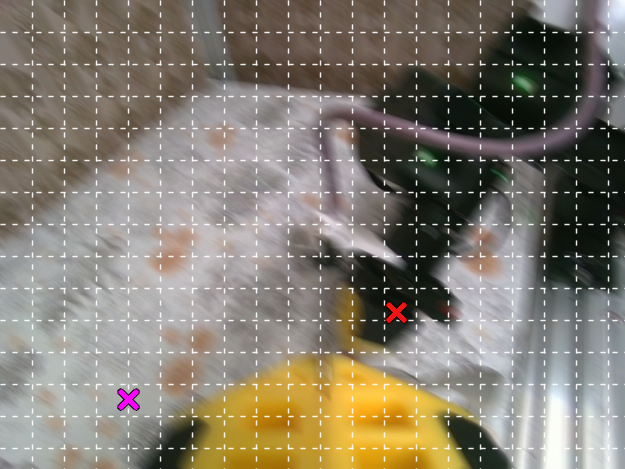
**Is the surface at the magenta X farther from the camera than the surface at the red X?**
yes

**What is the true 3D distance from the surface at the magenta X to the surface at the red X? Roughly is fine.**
29 centimeters

